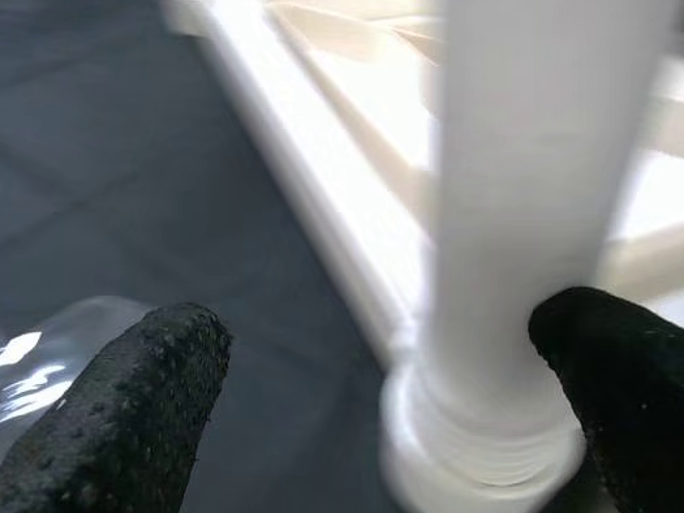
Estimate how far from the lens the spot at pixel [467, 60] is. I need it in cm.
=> 8.1 centimeters
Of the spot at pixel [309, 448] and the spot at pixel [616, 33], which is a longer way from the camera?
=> the spot at pixel [309, 448]
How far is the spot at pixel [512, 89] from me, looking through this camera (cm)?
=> 7.9 centimeters
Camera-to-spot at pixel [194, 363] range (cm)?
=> 8.5 centimeters
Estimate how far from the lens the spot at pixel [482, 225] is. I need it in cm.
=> 9.4 centimeters
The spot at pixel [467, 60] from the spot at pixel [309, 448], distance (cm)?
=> 15.0 centimeters
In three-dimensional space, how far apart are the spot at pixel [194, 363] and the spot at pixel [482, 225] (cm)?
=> 5.4 centimeters
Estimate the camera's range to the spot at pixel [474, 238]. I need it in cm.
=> 9.6 centimeters
